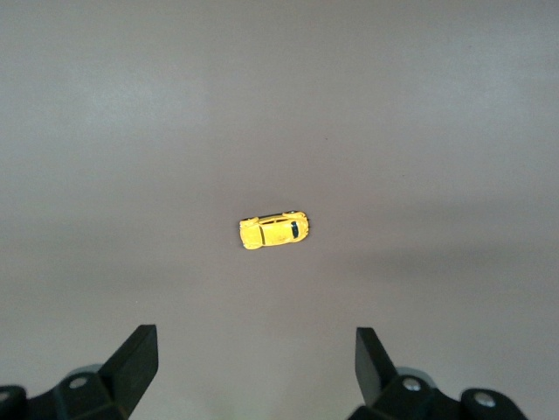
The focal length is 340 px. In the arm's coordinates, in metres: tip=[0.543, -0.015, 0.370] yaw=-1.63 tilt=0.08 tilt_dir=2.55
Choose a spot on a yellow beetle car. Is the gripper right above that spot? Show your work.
Yellow beetle car: pixel (284, 227)
Spot straight below the gripper: (282, 205)
Error right in the picture ≈ 0.005 m
Error up in the picture ≈ -0.026 m
Picture right, in the arm's axes = (cos(yaw), sin(yaw)) = (cos(-1.63), sin(-1.63)) = (-0.059, -0.998)
Picture up, in the arm's axes = (-sin(yaw), cos(yaw)) = (0.998, -0.059)
Move = error right * picture right + error up * picture up = 0.005 * (-0.059, -0.998) + (-0.026) * (0.998, -0.059) = (-0.026, -0.003) m
Target = tip + move = (0.543, -0.015) + (-0.026, -0.003) = (0.517, -0.018) m
Length of the move = sqrt((-0.026)^2 + (-0.003)^2) = 0.026 m
Lined up (within 0.02 m)? 0.026 >= 0.02, so no
